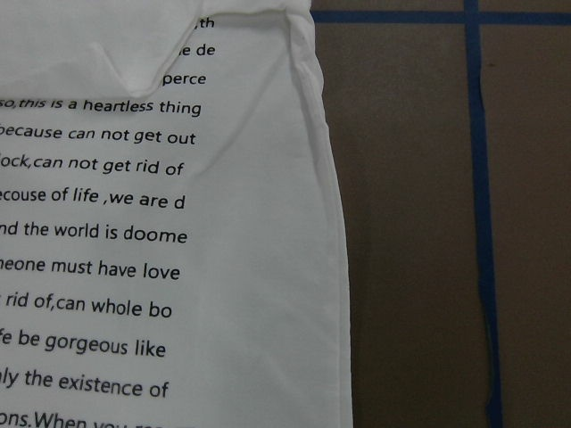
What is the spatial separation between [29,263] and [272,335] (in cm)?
15.8

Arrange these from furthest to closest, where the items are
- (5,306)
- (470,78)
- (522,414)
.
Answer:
(470,78), (5,306), (522,414)

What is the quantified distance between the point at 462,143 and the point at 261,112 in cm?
13.3

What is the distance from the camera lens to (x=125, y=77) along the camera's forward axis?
288 millimetres

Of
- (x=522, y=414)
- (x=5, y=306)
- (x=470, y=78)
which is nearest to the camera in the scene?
(x=522, y=414)

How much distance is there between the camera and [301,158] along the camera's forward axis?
26.8 centimetres

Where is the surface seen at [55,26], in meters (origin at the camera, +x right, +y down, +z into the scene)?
(-0.166, -0.134, 0.295)

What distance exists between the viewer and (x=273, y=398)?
234mm

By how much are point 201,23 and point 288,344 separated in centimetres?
23.0

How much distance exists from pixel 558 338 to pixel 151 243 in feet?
0.812

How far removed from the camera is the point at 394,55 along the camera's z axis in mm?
286

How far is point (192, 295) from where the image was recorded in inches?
9.82

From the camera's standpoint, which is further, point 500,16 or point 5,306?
point 500,16

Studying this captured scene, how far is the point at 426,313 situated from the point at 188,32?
24.8 cm

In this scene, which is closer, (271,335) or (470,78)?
(271,335)

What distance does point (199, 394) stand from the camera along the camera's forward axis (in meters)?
0.237

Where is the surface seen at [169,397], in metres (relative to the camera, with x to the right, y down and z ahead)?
(-0.067, 0.106, 0.237)

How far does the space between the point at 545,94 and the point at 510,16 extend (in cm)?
6.3

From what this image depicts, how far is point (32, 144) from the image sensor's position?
0.276 m

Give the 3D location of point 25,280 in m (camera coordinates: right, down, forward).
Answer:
(-0.162, 0.042, 0.255)

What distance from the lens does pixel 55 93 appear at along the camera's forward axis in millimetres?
284

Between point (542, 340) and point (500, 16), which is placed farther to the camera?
point (500, 16)

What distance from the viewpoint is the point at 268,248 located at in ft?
0.839
